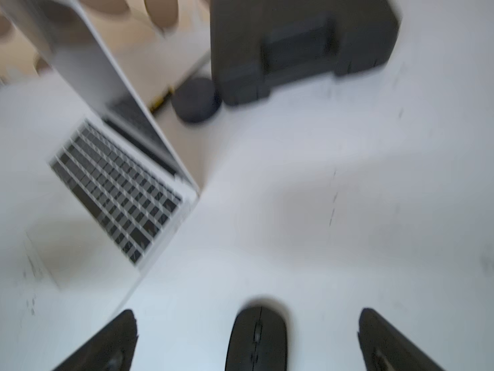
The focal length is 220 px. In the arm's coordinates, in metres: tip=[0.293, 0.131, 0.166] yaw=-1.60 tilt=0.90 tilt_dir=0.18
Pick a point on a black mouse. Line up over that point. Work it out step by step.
Black mouse: pixel (256, 349)
Spot straight below the gripper: (280, 313)
Error right in the picture ≈ -0.022 m
Error up in the picture ≈ -0.028 m
Picture right, in the arm's axes = (cos(yaw), sin(yaw)) = (cos(-1.60), sin(-1.60)) = (-0.029, -1.000)
Picture up, in the arm's axes = (-sin(yaw), cos(yaw)) = (1.000, -0.029)
Move = error right × picture right + error up × picture up = -0.022 × (-0.029, -1.000) + (-0.028) × (1.000, -0.029) = (-0.027, 0.023) m
Goal = tip + move = (0.293, 0.131) + (-0.027, 0.023) = (0.266, 0.154) m
Length of the move = √((-0.027)² + 0.023²) = 0.035 m
Lined up before moving (within 0.02 m)? 0.035 ≥ 0.02, so no
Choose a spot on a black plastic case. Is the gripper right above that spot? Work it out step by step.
Black plastic case: pixel (279, 42)
Spot straight below the gripper: (280, 313)
Error right in the picture ≈ 0.022 m
Error up in the picture ≈ 0.305 m
Picture right, in the arm's axes = (cos(yaw), sin(yaw)) = (cos(-1.60), sin(-1.60)) = (-0.029, -1.000)
Picture up, in the arm's axes = (-sin(yaw), cos(yaw)) = (1.000, -0.029)
Move = error right × picture right + error up × picture up = 0.022 × (-0.029, -1.000) + 0.305 × (1.000, -0.029) = (0.304, -0.031) m
Goal = tip + move = (0.293, 0.131) + (0.304, -0.031) = (0.597, 0.100) m
Length of the move = √(0.304² + (-0.031)²) = 0.306 m
Lined up (within 0.02 m)? 0.306 ≥ 0.02, so no
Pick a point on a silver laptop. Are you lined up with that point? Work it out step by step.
Silver laptop: pixel (117, 164)
Spot straight below the gripper: (280, 313)
Error right in the picture ≈ -0.248 m
Error up in the picture ≈ 0.196 m
Picture right, in the arm's axes = (cos(yaw), sin(yaw)) = (cos(-1.60), sin(-1.60)) = (-0.029, -1.000)
Picture up, in the arm's axes = (-sin(yaw), cos(yaw)) = (1.000, -0.029)
Move = error right × picture right + error up × picture up = -0.248 × (-0.029, -1.000) + 0.196 × (1.000, -0.029) = (0.203, 0.242) m
Goal = tip + move = (0.293, 0.131) + (0.203, 0.242) = (0.496, 0.373) m
Length of the move = √(0.203² + 0.242²) = 0.316 m
Lined up (within 0.02 m)? 0.316 ≥ 0.02, so no
